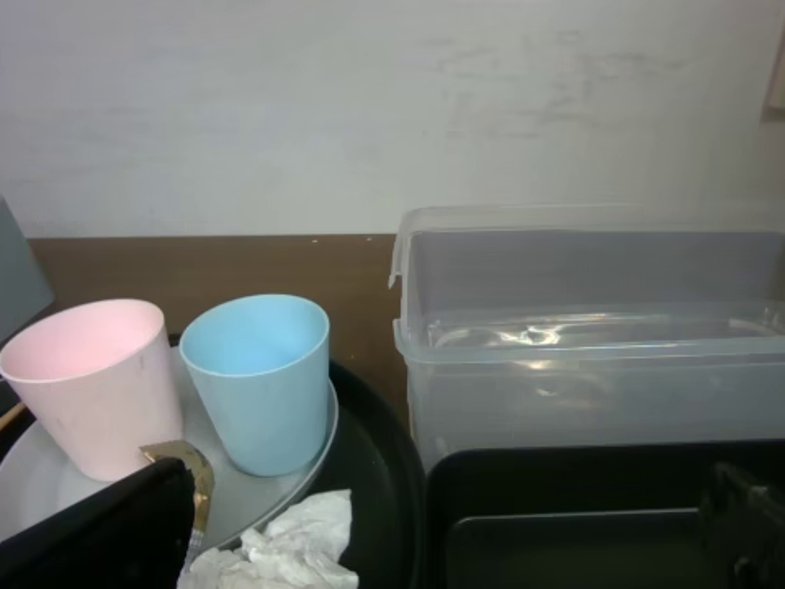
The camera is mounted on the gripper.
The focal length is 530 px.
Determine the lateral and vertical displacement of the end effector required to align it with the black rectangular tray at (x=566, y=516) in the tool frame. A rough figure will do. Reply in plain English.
It needs 66 mm right and 158 mm down.
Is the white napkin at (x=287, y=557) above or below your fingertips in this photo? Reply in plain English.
In the photo, the white napkin at (x=287, y=557) is below the fingertips.
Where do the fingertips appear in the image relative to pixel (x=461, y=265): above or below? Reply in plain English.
In the image, the fingertips are below pixel (x=461, y=265).
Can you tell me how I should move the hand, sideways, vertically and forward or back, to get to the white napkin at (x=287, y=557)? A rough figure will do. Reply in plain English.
I'd say 69 mm left, 131 mm down and 91 mm forward.
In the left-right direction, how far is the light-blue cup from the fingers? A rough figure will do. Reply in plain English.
115 mm left or so.
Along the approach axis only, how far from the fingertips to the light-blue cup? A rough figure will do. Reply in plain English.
The light-blue cup: 205 mm.
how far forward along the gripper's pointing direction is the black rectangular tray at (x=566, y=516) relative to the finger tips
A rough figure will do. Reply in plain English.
The black rectangular tray at (x=566, y=516): 140 mm.
